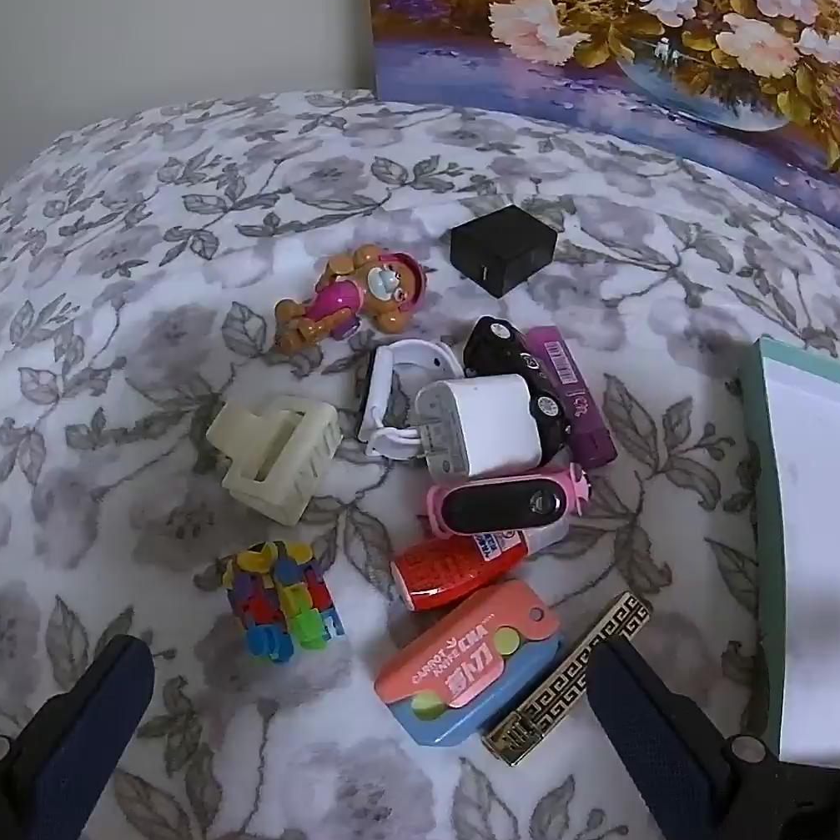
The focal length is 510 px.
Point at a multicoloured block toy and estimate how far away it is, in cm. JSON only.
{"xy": [278, 591], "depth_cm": 18.3}
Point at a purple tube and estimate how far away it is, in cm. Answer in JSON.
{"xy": [593, 449], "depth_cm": 21.5}
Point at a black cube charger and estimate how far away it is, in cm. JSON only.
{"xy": [505, 245], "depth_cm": 25.0}
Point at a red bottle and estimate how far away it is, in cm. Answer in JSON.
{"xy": [435, 573], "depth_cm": 19.1}
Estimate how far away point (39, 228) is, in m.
0.385
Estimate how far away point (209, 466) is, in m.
0.243
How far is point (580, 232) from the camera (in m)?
0.286
